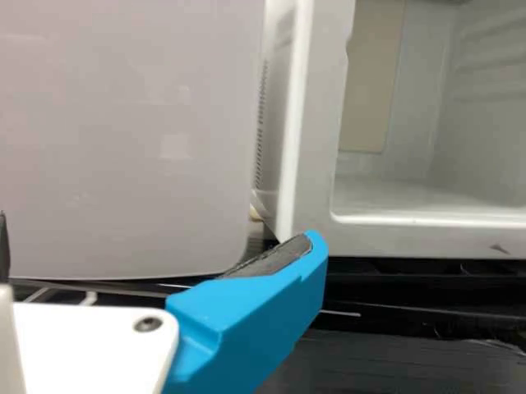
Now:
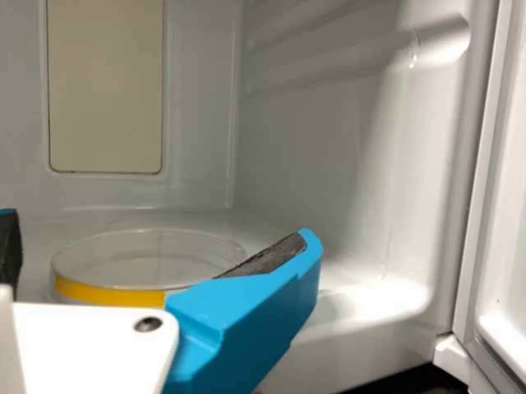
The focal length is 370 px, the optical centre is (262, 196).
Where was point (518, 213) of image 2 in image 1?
out of view
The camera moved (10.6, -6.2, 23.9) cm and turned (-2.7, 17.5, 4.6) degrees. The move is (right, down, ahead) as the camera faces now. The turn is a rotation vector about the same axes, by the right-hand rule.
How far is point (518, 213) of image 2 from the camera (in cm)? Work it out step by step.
In image 1: out of view, so can't triangulate
Estimated depth ≈ 15.1 cm
